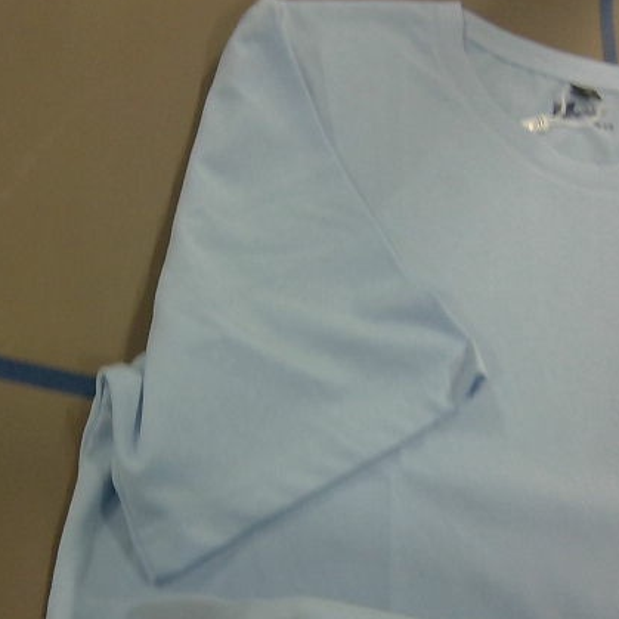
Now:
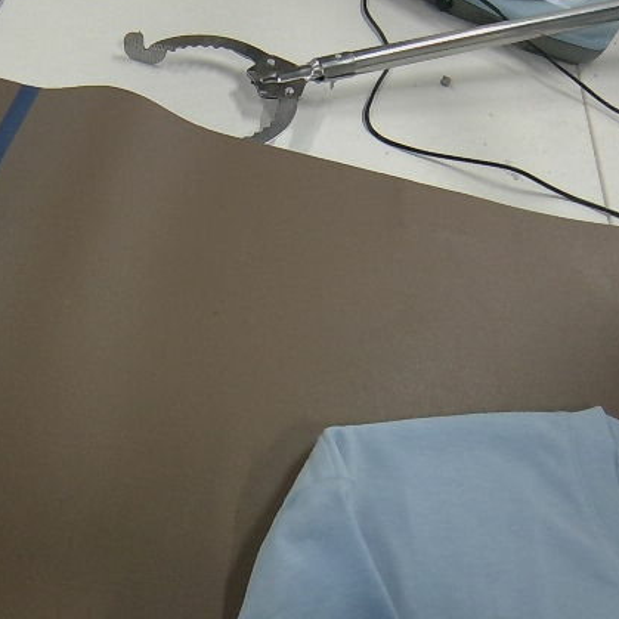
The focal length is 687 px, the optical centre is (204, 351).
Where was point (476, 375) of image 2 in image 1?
out of view
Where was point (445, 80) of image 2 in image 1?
out of view
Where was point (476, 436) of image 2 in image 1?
[369, 13]
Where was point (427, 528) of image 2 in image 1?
[331, 61]
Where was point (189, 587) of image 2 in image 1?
[174, 81]
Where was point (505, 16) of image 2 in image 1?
out of view
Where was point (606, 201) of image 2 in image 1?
out of view
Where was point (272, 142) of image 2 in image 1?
out of view
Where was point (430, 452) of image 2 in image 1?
[336, 20]
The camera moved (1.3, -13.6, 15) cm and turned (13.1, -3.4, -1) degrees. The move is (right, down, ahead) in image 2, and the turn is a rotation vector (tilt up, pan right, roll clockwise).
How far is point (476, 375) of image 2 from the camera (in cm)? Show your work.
Match in image 1: out of view, so can't triangulate
Depth ≈ 30.0 cm
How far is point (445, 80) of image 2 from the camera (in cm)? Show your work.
Match in image 1: out of view, so can't triangulate
Depth ≈ 60.0 cm
